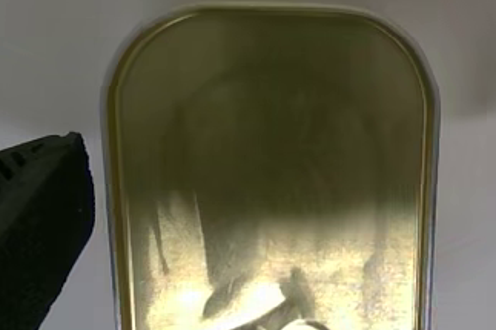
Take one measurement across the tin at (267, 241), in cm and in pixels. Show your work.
Real size ~ 5.6 cm
Edges: (111, 241), (432, 241)
Size in the image = 432 - 111 = 321 px
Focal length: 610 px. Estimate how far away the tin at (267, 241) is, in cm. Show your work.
Depth = focal length * real size / size in the image = 610 * 5.6 / 321 = 10.6 cm
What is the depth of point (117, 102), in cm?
9.9
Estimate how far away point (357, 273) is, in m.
0.11
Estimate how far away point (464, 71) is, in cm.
15.0
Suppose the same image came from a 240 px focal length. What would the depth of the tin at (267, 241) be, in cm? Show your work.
Depth = focal length * real size / size in the image = 240 * 5.6 / 321 = 4.2 cm
